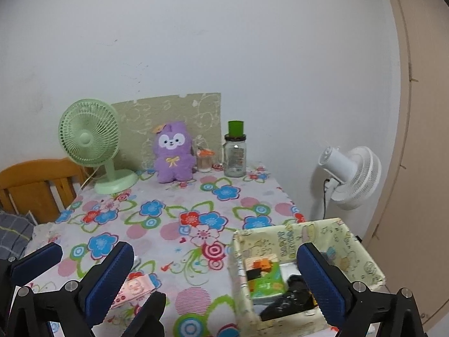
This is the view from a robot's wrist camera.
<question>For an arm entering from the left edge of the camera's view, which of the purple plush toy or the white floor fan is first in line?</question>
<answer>the purple plush toy</answer>
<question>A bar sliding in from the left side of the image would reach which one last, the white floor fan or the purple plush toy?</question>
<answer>the white floor fan</answer>
